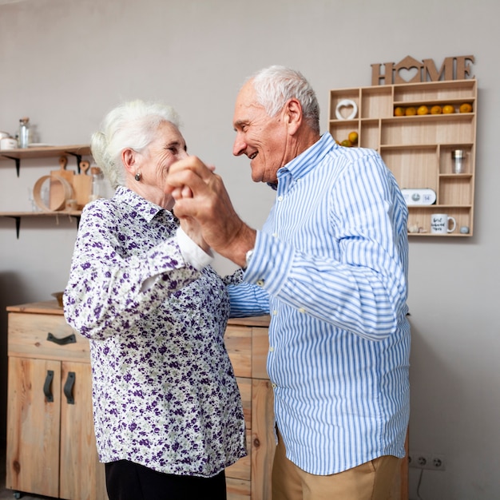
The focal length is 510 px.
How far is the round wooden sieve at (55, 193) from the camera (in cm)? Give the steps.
Edges: (32, 193), (72, 193)
Physical span: about 26.3 cm
Span in the image = 72 - 32 = 40 px
Distance from the camera = focal length * physical span / span in the image = 510 * 26.3 / 40 = 335.3 cm
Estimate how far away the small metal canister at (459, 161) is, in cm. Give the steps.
Edges: (458, 149), (458, 173)
Physical span: about 12.9 cm
Span in the image = 173 - 149 = 24 px
Distance from the camera = focal length * physical span / span in the image = 510 * 12.9 / 24 = 274.1 cm
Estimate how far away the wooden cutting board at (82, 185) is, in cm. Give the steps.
Edges: (81, 160), (81, 209)
Physical span: about 32.1 cm
Span in the image = 209 - 160 = 49 px
Distance from the camera = focal length * physical span / span in the image = 510 * 32.1 / 49 = 334.1 cm
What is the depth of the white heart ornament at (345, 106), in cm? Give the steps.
Edges: (334, 109), (357, 109)
Physical span: about 12.9 cm
Span in the image = 357 - 334 = 23 px
Distance from the camera = focal length * physical span / span in the image = 510 * 12.9 / 23 = 286.0 cm
